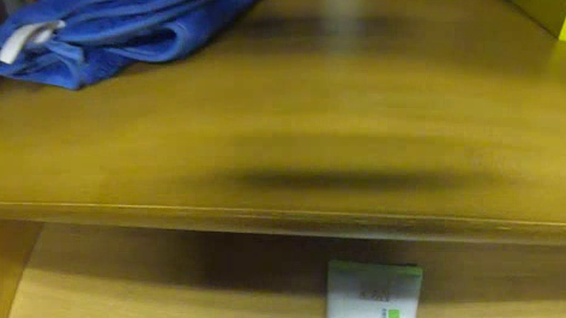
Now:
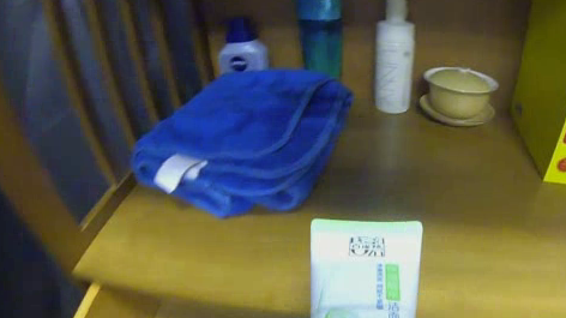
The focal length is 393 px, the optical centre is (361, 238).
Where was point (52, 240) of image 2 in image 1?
moved
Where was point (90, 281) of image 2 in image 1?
moved
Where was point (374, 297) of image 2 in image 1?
moved
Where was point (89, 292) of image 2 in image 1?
moved
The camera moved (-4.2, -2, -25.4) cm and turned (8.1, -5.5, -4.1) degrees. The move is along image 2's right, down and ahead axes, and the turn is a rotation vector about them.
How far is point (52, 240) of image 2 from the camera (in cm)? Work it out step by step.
Same point in image 1: it moved, so can't triangulate
Estimated depth ≈ 28.6 cm
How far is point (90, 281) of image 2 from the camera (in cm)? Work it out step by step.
Same point in image 1: it moved, so can't triangulate
Estimated depth ≈ 30.7 cm
